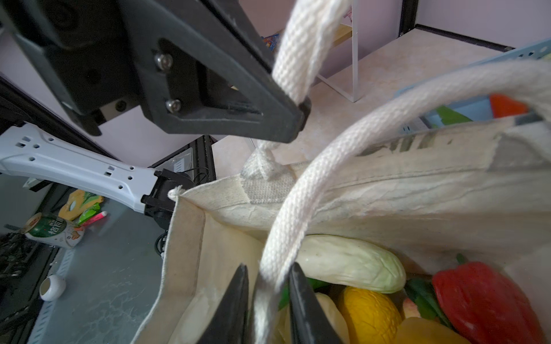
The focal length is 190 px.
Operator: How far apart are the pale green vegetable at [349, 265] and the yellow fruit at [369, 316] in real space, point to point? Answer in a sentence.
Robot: The distance separating the pale green vegetable at [349, 265] and the yellow fruit at [369, 316] is roughly 4.1 cm.
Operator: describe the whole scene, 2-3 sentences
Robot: An open, light-coloured bag with thick white rope handles holds what look like fruits and vegetables in green, yellow and red. Dark gripper parts are at the handles, and a white robot arm section is visible on the left. Behind are a grey work surface with a cup of colourful items and a blue bin at the right.
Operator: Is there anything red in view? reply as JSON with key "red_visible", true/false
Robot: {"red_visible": true}
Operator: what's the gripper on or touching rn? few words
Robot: a white rope handle
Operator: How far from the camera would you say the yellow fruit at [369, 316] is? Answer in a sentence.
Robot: Seen from the camera, the yellow fruit at [369, 316] lies at a depth of 16.9 cm.
